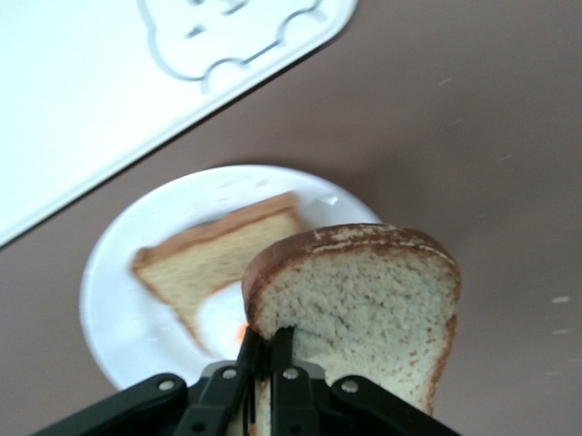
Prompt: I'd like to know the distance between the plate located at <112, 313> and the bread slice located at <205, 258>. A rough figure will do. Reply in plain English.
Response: The plate located at <112, 313> and the bread slice located at <205, 258> sit about 8 centimeters from each other.

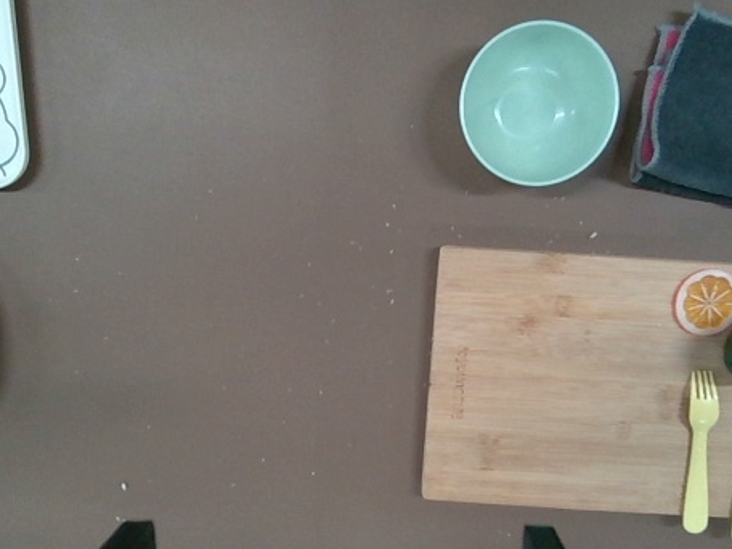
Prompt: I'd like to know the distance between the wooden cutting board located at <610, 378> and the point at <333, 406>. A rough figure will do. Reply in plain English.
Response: The wooden cutting board located at <610, 378> and the point at <333, 406> sit about 25 centimeters from each other.

